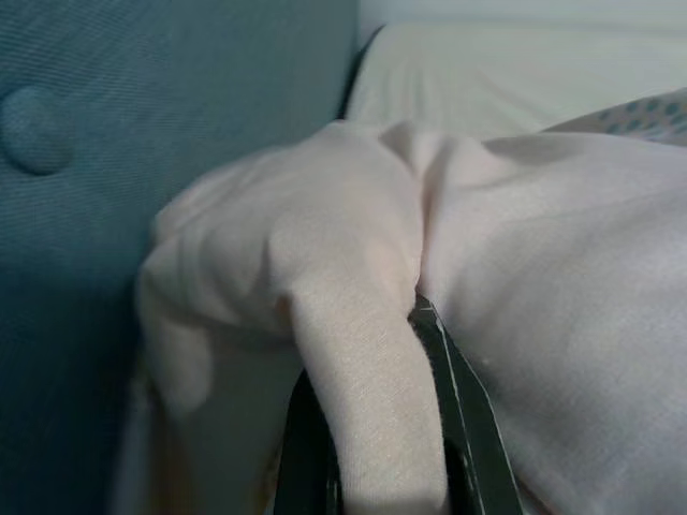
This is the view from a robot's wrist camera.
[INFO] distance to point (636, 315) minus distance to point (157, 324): -45 mm
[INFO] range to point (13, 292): 117 mm
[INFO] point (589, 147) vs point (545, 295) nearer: point (545, 295)
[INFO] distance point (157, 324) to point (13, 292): 39 mm
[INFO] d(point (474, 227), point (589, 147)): 45 mm
